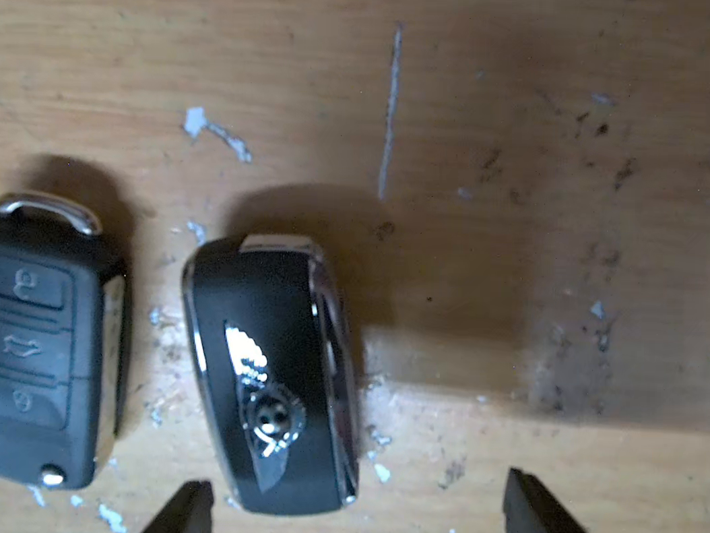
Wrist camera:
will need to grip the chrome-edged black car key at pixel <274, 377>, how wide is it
Around 32mm

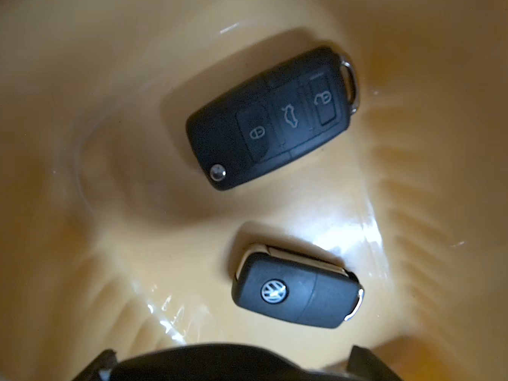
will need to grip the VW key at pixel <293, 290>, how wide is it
Around 33mm

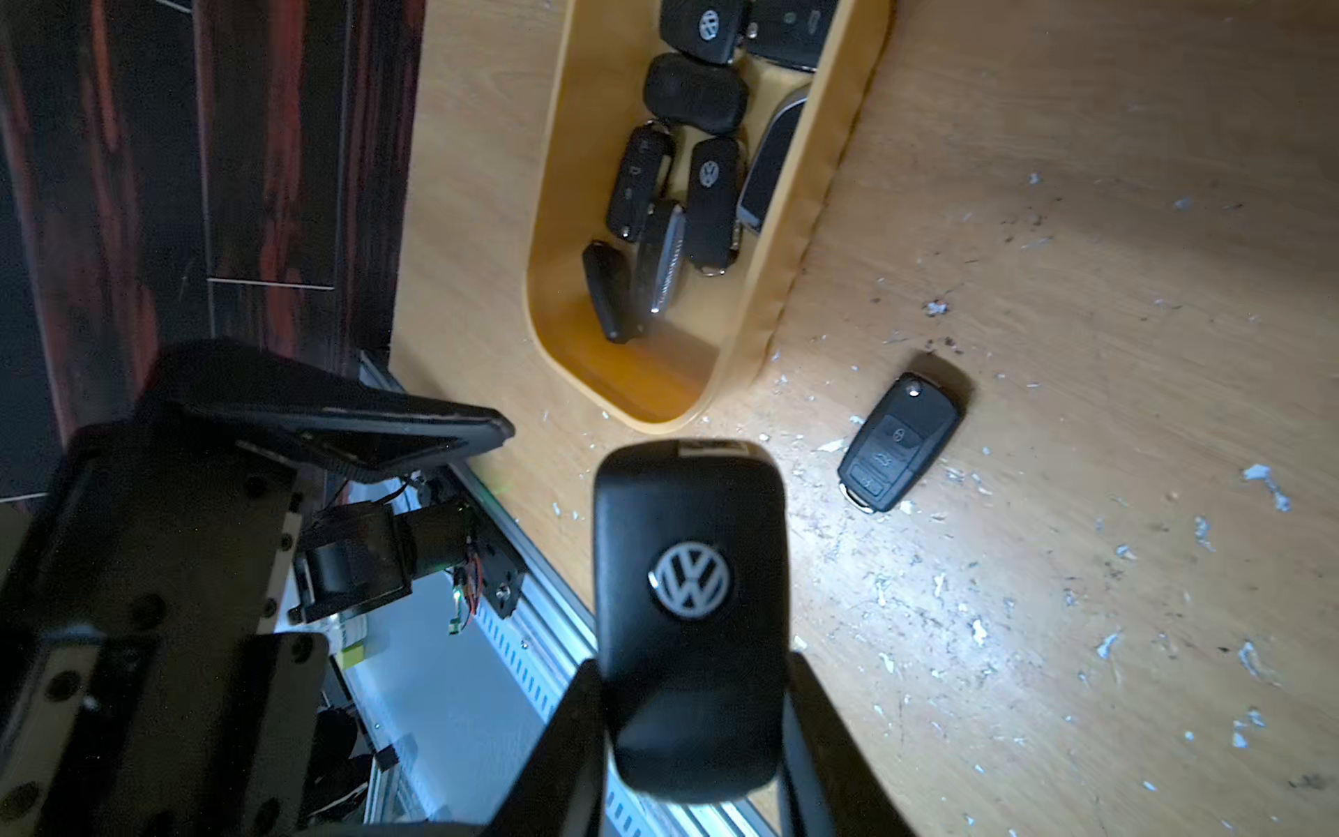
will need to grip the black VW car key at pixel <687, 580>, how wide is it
Around 32mm

